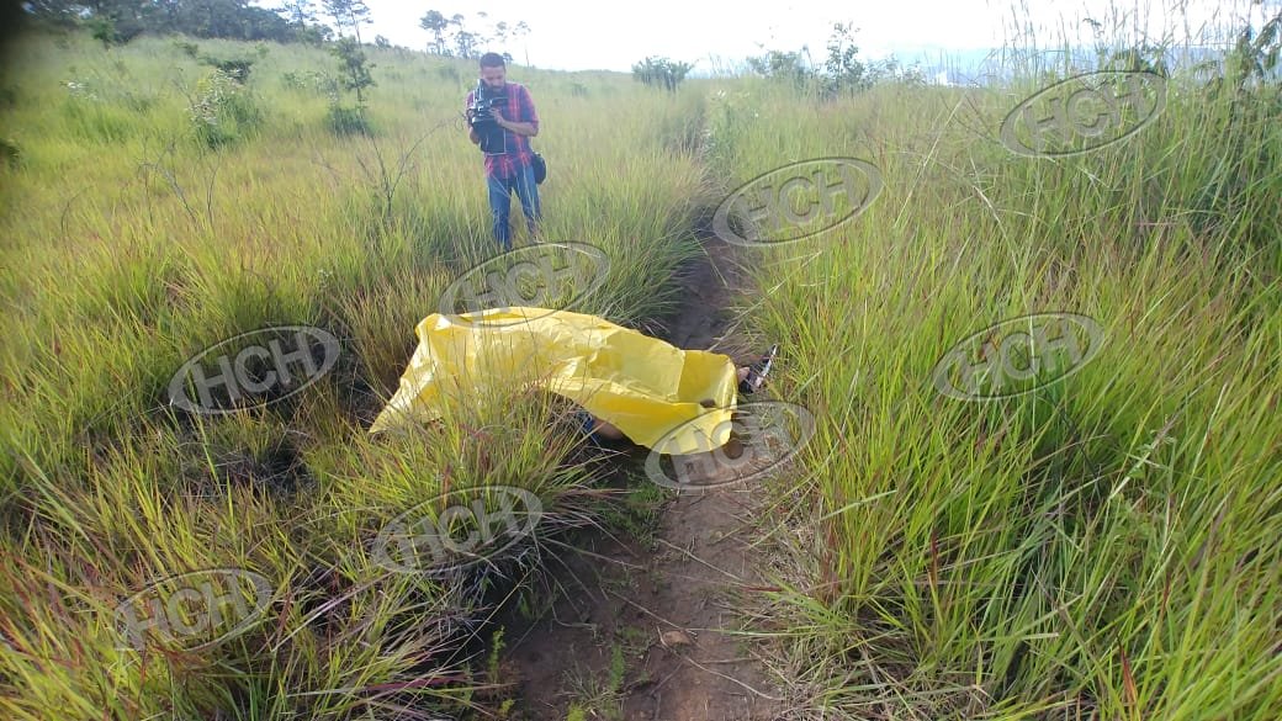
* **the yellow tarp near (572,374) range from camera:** 339 cm
